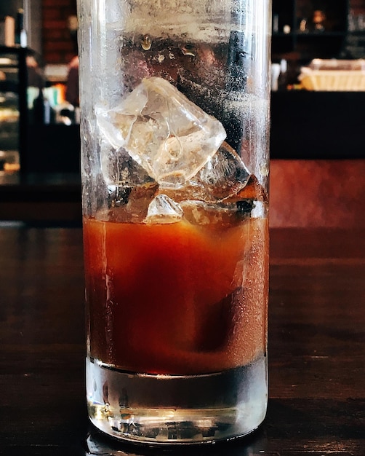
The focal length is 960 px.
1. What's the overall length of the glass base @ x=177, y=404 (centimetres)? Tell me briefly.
Roughly 5.7 cm at its longest.
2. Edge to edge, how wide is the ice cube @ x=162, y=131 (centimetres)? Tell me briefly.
2.8 cm, roughly.
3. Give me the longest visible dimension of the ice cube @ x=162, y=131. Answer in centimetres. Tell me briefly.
Somewhere around 4.0 cm.
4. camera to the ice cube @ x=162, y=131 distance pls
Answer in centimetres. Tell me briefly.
Approximately 32.0 cm.
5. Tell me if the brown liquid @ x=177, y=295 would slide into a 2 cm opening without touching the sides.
No.
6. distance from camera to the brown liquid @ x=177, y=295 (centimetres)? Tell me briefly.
Depth: 31.0 cm.
